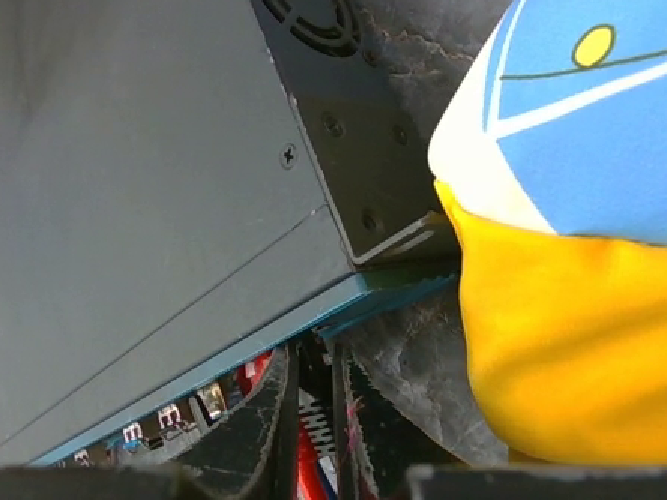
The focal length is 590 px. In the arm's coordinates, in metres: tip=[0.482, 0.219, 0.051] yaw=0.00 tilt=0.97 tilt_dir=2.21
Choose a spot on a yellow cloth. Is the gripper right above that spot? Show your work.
Yellow cloth: at (621, 352)
Going straight down, the gripper lands at: (404, 333)
Error right in the picture ≈ 0.076 m
Error up in the picture ≈ 0.020 m (measured parallel to the ground, though from here the point appears below the landing spot)
Picture right, in the arm's axes = (cos(yaw), sin(yaw)) = (cos(0.00), sin(0.00)) = (1.000, 0.000)
Picture up, in the arm's axes = (-sin(yaw), cos(yaw)) = (0.000, 1.000)
Move = error right · picture right + error up · picture up = 0.076 · (1.000, 0.000) + 0.020 · (0.000, 1.000) = (0.076, 0.020) m
Target = tip + move = (0.482, 0.219) + (0.076, 0.020) = (0.558, 0.239) m
Length of the move = √(0.076² + 0.020²) = 0.079 m
Lined up (within 0.02 m)? 0.079 ≥ 0.02, so no
